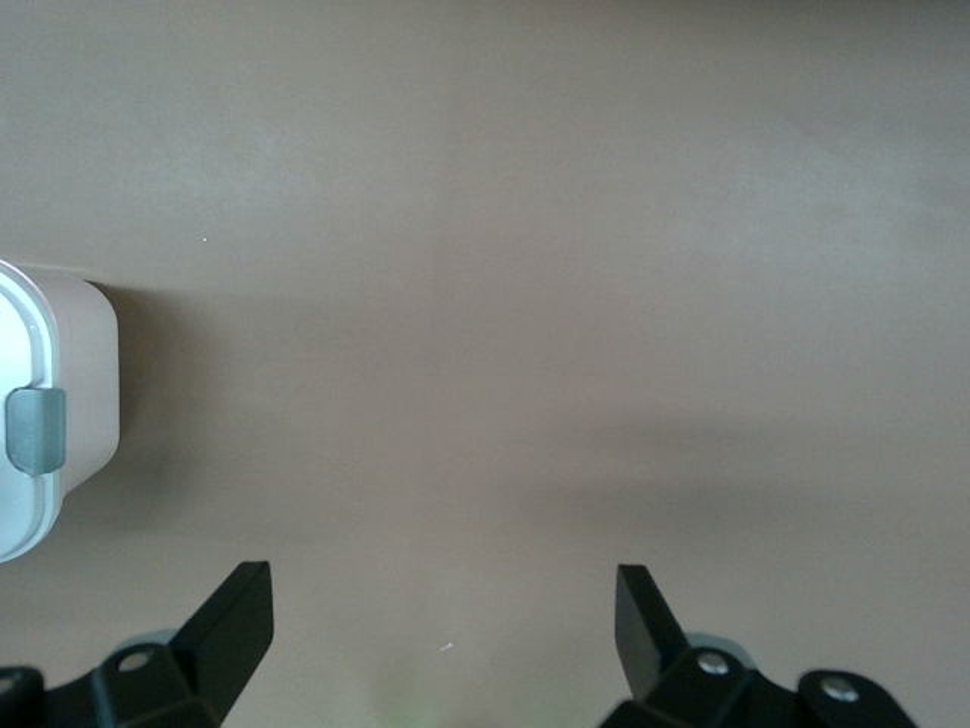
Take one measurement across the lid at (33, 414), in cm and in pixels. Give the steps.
Actual size ≈ 19.9 cm
Edge pixels: (33, 284), (33, 545)
Size in pixels = 545 − 284 = 261 px
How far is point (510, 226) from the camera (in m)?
0.574
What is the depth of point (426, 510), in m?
0.617
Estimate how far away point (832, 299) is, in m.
0.603
